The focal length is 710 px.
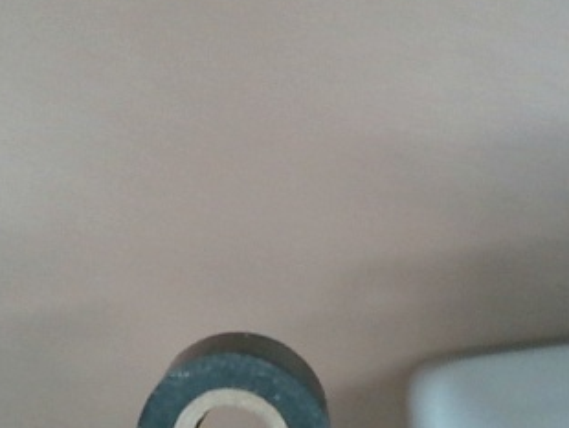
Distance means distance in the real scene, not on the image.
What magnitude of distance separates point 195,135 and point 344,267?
3.33 inches

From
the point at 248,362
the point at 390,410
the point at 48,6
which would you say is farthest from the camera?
the point at 390,410

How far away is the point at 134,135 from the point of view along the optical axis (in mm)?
298

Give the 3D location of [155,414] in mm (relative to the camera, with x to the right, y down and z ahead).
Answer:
(-26, 40, 141)

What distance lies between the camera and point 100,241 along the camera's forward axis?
301 millimetres

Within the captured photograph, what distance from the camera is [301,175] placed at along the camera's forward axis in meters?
0.303

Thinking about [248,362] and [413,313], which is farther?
[413,313]

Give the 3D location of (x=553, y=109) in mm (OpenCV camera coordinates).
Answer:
(115, -45, 306)

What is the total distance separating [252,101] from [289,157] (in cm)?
2.8

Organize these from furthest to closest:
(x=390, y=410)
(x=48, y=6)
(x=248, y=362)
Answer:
(x=390, y=410), (x=48, y=6), (x=248, y=362)

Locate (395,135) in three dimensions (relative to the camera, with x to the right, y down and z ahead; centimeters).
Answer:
(4.7, -3.3, 30.4)

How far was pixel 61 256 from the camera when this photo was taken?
0.301 metres

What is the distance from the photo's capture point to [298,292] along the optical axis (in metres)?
0.307

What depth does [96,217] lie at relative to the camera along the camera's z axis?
30.0 centimetres

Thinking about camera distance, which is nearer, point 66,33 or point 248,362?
point 248,362

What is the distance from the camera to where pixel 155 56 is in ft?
0.972

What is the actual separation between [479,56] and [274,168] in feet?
0.324

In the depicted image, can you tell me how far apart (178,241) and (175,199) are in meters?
0.018

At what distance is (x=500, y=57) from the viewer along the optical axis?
30.3cm

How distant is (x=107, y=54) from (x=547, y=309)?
0.219 metres

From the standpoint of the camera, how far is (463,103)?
11.96 inches

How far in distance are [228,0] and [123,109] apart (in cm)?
6.2

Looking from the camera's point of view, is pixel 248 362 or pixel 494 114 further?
pixel 494 114
